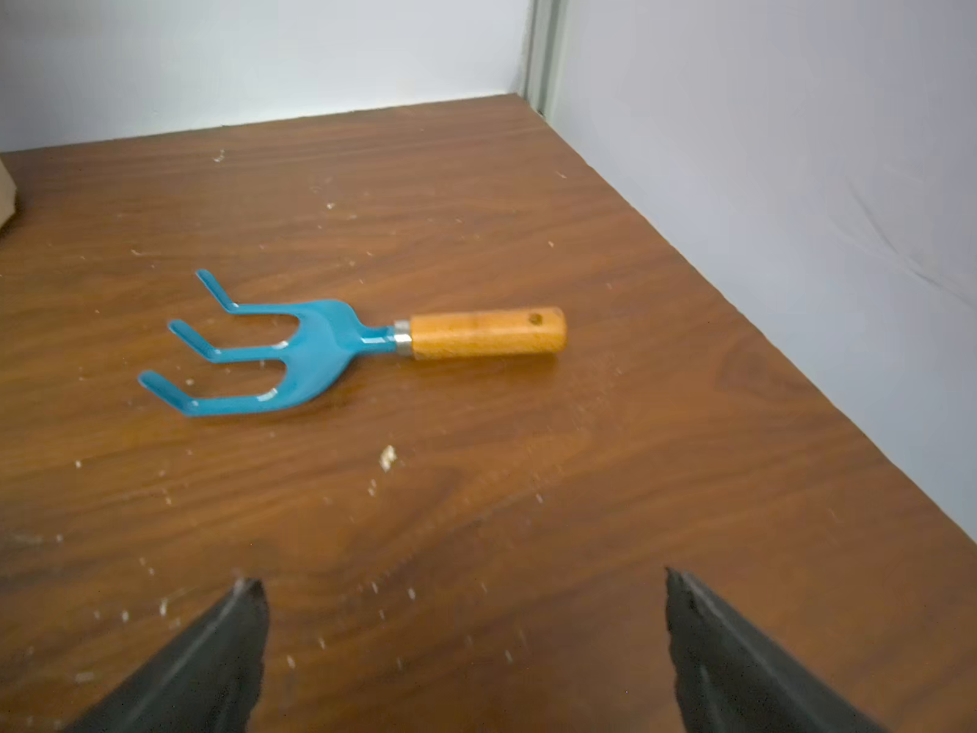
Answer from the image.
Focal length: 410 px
Question: Where along the depth axis is the blue garden fork at (305, 345), counting from the camera?
Answer: about 21.6 cm

Question: sideways and vertical correction to aim the gripper at the blue garden fork at (305, 345)?
Answer: left by 7.6 cm, up by 0.2 cm

